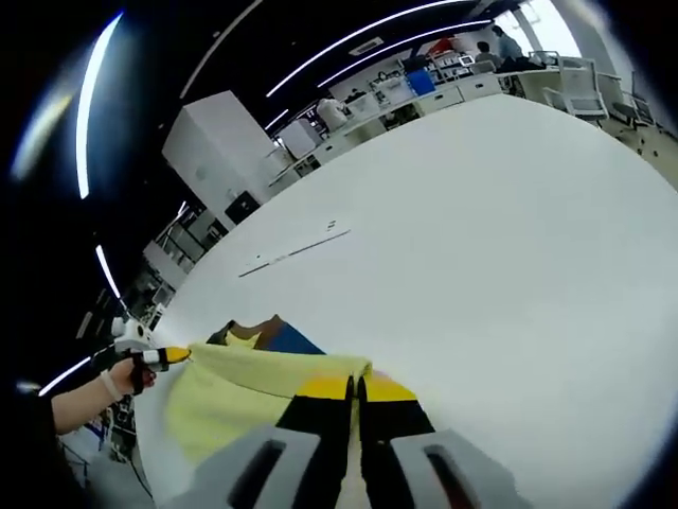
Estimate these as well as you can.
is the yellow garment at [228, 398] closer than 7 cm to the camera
no
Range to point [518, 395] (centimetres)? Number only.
7.3
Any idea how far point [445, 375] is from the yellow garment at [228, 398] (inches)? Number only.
8.1
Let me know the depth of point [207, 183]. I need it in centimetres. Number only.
243.1
